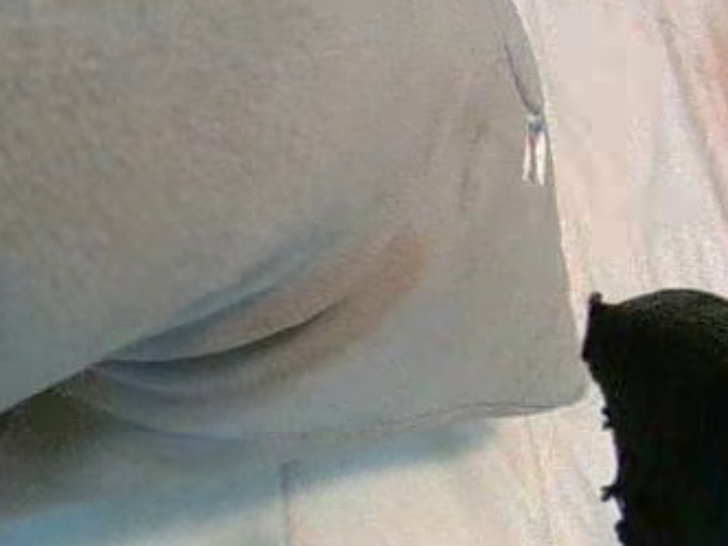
the spot at pixel [33, 347] depth (from camera) - 0.06 m
the spot at pixel [623, 38] depth (from camera) - 0.44 m
the spot at pixel [715, 27] depth (from camera) - 0.50 m
the spot at pixel [505, 437] depth (from camera) - 0.29 m
